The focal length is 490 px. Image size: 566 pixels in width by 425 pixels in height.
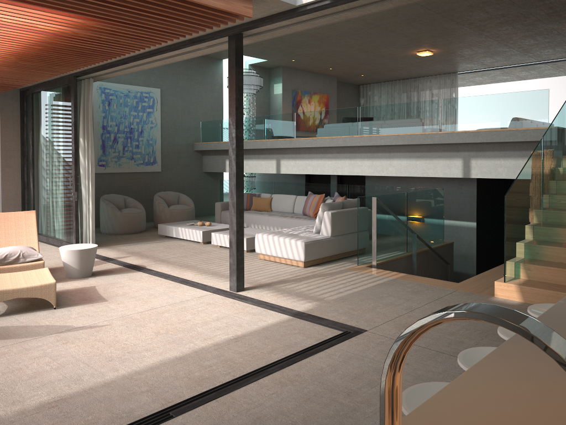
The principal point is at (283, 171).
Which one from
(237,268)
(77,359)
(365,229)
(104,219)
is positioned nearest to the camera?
(77,359)

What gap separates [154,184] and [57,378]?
885 centimetres

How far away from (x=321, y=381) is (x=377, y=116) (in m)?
6.56

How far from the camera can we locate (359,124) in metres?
11.7

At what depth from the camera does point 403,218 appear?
25.8 ft

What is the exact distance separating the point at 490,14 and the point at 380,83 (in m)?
8.23

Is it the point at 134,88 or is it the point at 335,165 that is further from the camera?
the point at 134,88

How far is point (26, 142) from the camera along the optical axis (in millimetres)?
9807

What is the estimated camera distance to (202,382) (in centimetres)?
336

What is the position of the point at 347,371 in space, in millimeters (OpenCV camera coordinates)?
(459, 1420, 3480)

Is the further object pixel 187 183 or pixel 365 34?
pixel 187 183

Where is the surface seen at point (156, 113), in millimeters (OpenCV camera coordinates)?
(-3121, -1433, 12019)

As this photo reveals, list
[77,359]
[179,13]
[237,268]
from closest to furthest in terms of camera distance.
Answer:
1. [77,359]
2. [179,13]
3. [237,268]

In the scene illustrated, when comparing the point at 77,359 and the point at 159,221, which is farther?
the point at 159,221

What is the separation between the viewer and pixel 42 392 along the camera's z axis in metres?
3.22

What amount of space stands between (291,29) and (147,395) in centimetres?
390

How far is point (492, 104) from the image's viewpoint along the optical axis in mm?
7742

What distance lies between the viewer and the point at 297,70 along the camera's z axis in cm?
1502

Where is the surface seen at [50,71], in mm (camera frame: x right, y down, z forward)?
(-3257, -1401, 6829)

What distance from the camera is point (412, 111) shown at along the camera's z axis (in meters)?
8.71

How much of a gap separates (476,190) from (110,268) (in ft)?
22.9

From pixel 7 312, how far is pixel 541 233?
6.01 meters

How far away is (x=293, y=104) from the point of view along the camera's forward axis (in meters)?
14.9
